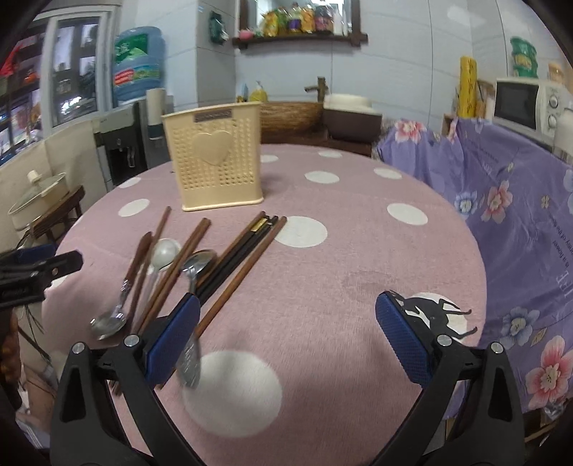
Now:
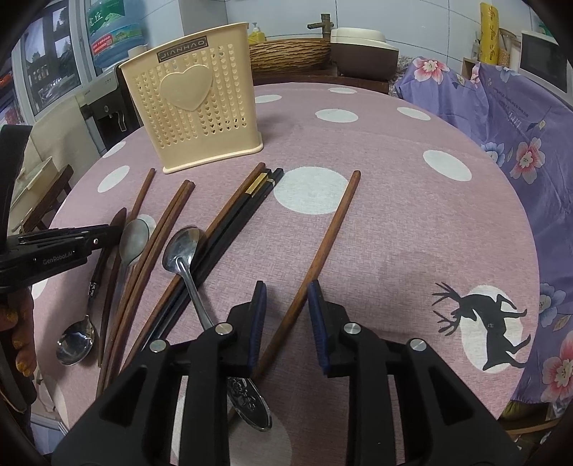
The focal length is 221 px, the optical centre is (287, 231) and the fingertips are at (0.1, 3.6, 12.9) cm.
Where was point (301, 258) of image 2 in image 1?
[289, 272]
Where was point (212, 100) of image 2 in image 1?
[229, 159]
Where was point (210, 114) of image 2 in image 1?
[226, 169]
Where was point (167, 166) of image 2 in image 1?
[187, 205]
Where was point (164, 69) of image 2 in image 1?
[197, 128]
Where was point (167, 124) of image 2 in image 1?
[193, 172]
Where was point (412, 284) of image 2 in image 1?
[366, 290]
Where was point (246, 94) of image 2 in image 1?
[255, 158]
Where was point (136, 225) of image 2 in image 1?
[166, 244]
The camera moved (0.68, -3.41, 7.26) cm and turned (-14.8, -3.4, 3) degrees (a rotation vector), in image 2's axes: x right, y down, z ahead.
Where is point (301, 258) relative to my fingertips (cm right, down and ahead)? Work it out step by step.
Same point in image 1: (289, 272)
Lens distortion: small
Without the rotation = (289, 272) rotated by (14.8, 3.4, -3) degrees = (303, 214)
Parallax in y = 214 - 258 = -44 px
Pixels from centre = 214 - 231 = -17 px
Depth = (focal length * move down - pixels from centre * move ahead) / parallax = (221 * (-3.41) - (-17) * 7.26) / (-44) = (-753.61 - (-123.42)) / (-44) = -630.19 / (-44) = 14.3 cm
Right of the camera = (x - centre x) * depth / focal length = (301 - 287) * 14.3 / 221 = 0.9 cm
Down from the camera = (y - centre y) * depth / focal length = (258 - 231) * 14.3 / 221 = 1.7 cm
Offset = (right, down, depth) - fingertips = (0.9, 1.7, 14.3) - (0.1, 3.6, 12.9) = (0.8, -1.9, 1.4) cm
Between the fingers? no
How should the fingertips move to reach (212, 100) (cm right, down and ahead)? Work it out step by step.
Same point in image 1: (229, 159)
Lens distortion: too large to triangulate
Estimated depth ≈ 19.1 cm
Right of the camera ≈ -7.8 cm
Down from the camera ≈ -13.6 cm
Offset = (right, down, depth) - fingertips = (-7.8, -13.6, 19.1) - (0.1, 3.6, 12.9) = (-7.9, -17.2, 6.2) cm
Between the fingers? no
